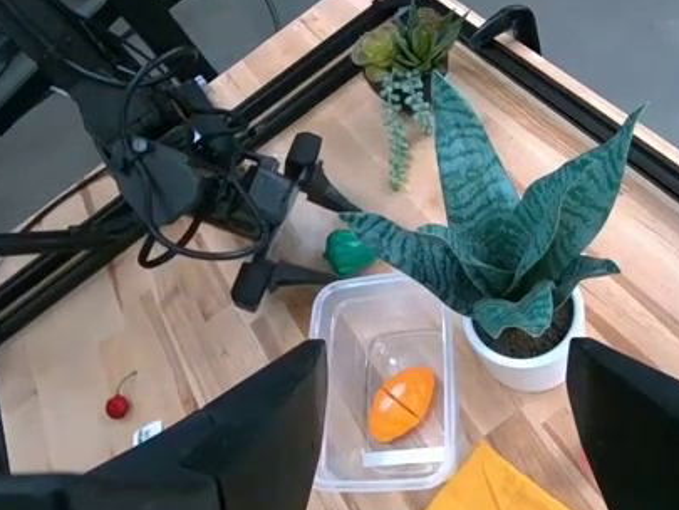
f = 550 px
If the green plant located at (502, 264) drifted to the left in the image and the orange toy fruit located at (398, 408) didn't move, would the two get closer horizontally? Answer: yes
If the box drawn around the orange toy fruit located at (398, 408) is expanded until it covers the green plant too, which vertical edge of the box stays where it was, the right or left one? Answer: left
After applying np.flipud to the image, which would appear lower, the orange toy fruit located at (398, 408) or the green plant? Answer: the green plant
